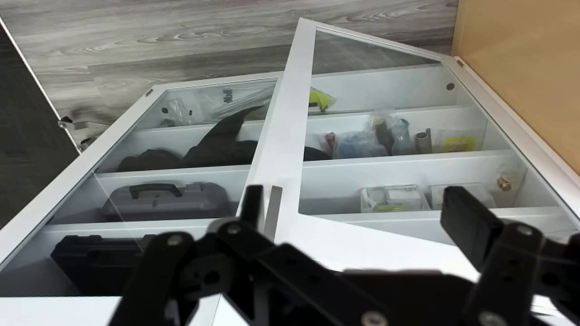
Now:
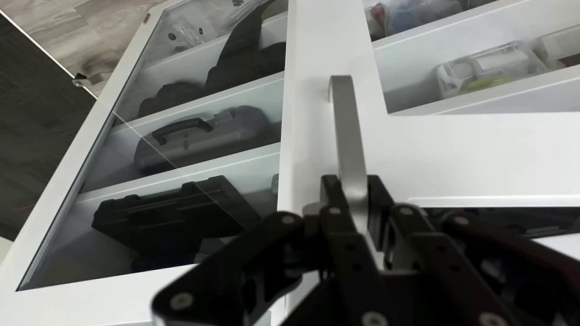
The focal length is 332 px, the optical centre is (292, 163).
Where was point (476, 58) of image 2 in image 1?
[388, 189]
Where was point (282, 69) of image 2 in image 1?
[249, 163]
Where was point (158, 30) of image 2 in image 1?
[156, 104]
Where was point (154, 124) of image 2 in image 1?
[131, 180]
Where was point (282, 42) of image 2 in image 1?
[255, 142]
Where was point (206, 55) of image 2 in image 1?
[191, 135]
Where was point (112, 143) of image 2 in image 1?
[87, 188]
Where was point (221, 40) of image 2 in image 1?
[206, 127]
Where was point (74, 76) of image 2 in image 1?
[61, 118]
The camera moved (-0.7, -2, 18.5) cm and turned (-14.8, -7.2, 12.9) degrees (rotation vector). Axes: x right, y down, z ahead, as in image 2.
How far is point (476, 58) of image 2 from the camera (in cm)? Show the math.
Match in image 1: (388, 189)
Lens distortion: small
With the camera's turn undone = (388, 189) rotated by (14.8, 7.2, -12.9) degrees = (431, 73)
Disparity in x = 431 − 476 = -45 px
Pixels from centre = 431 − 292 = 139 px
Depth = (focal length × move right − pixels from centre × move ahead) / disparity = (332 × (-0.7) − 139 × 18.5) / (-45) = (-232.4 − 2571.5) / (-45) = -2803.9 / (-45) = 62.3 cm
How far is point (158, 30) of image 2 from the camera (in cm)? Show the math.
Match in image 1: (156, 104)
Lens distortion: small
With the camera's turn undone = (156, 104) rotated by (14.8, 7.2, -12.9) degrees = (175, 44)
Disparity in x = 175 − 158 = 17 px
Pixels from centre = 175 − 292 = -117 px
Depth = (focal length × move right − pixels from centre × move ahead) / disparity = (332 × (-0.7) − (-117) × 18.5) / 17 = (-232.4 − (-2164.5)) / 17 = 1932.1 / 17 = 113.7 cm
